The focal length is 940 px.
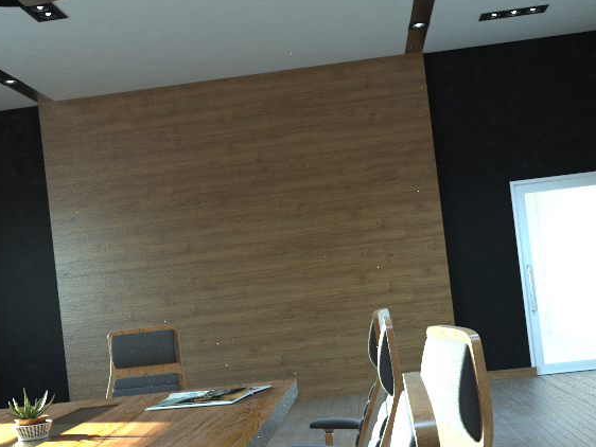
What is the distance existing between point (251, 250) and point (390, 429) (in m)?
8.11

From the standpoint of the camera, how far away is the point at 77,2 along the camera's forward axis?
7.56 meters

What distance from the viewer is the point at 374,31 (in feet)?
31.2

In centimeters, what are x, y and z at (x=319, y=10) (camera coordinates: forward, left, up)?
(856, -19, 192)

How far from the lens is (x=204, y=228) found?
10.6 meters

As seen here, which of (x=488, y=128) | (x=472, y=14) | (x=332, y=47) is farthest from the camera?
(x=488, y=128)

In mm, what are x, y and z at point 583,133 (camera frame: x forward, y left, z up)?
(10495, -3146, 982)

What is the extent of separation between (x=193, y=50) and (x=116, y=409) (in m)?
5.87

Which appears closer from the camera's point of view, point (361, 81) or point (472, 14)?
point (472, 14)

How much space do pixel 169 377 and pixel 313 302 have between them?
5.52 metres

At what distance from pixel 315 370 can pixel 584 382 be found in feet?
9.44

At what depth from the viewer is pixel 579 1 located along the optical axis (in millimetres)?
9317

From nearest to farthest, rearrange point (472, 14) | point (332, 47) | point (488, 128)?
point (472, 14) < point (332, 47) < point (488, 128)

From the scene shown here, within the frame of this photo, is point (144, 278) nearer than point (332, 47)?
No

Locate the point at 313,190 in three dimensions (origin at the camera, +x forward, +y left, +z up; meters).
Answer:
(10.57, -0.17, 0.37)

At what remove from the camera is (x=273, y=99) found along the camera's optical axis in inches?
420

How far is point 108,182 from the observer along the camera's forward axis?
10.7 m

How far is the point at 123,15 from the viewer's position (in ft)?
26.3

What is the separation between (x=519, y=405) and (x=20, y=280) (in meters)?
5.86

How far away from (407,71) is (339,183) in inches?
57.3

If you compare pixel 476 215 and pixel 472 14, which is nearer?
pixel 472 14

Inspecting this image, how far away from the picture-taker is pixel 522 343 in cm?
1039

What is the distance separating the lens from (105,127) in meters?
10.8
